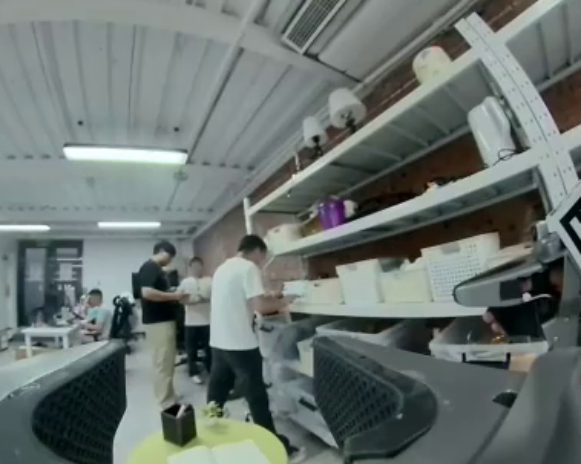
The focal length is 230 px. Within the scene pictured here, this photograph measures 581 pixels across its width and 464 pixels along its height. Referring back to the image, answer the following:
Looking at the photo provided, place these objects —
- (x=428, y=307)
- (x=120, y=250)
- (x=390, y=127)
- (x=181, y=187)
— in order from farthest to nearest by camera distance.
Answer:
(x=120, y=250) → (x=181, y=187) → (x=390, y=127) → (x=428, y=307)

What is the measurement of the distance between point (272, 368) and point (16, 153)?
3562mm

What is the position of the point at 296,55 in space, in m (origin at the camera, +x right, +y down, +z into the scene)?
(0.114, -1.237, 1.449)

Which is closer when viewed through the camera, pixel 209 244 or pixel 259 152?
pixel 259 152

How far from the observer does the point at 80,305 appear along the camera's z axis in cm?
291.6

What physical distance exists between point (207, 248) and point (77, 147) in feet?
12.169

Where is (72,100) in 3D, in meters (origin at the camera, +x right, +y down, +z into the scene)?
(-1.794, -1.197, 1.254)

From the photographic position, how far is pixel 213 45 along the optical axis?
4.526 ft

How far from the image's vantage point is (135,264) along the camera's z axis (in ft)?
14.732

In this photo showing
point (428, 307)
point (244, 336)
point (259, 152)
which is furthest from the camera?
point (259, 152)

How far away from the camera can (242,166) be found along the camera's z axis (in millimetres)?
3323

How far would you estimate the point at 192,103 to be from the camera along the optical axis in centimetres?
186.9

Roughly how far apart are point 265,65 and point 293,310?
193.7cm

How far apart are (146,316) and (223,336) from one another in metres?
0.974

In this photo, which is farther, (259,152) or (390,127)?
(259,152)

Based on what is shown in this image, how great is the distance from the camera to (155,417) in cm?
150.3

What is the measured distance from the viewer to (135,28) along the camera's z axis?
998 millimetres

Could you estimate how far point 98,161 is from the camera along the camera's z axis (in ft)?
6.898

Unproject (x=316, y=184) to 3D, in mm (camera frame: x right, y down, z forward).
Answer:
(195, -342, 1719)

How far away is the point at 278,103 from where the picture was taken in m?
2.212

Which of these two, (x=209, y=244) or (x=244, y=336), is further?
(x=209, y=244)

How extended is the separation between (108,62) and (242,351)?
2.315 metres

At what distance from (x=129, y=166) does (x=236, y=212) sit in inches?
75.44
